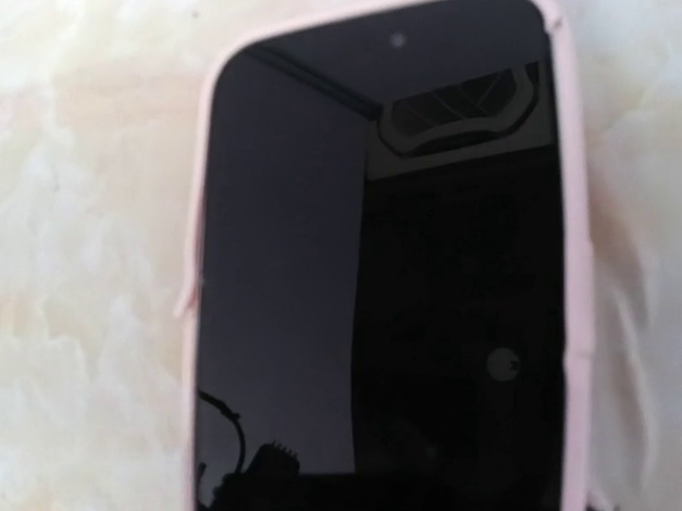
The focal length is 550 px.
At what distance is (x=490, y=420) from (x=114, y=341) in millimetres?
87

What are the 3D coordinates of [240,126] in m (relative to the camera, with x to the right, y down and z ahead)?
(-0.022, -0.028, 0.118)

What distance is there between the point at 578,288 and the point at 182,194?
0.09 meters

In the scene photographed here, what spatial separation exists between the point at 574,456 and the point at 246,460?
0.06 metres

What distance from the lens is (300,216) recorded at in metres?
0.11

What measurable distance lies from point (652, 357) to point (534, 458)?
0.098 ft

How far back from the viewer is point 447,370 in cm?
10.0

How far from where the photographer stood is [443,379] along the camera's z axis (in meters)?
0.10

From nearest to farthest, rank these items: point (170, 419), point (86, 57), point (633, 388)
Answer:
point (633, 388)
point (170, 419)
point (86, 57)

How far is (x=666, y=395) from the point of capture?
94 millimetres

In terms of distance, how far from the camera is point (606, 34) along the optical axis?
4.13 inches

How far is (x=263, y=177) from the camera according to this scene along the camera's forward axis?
115mm

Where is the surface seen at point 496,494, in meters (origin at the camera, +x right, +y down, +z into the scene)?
(0.028, 0.043, 0.093)

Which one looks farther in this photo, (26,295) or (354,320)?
(26,295)

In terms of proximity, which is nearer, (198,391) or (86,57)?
(198,391)

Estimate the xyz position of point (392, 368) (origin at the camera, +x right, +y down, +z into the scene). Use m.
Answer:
(0.010, 0.021, 0.104)

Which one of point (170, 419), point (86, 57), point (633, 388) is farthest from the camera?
point (86, 57)

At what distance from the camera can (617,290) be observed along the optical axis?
3.89 inches

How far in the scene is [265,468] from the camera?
0.11 meters

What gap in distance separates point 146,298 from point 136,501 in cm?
4.8

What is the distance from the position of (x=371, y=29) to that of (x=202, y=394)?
0.09 metres

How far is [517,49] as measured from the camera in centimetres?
10.4

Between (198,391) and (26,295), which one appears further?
(26,295)
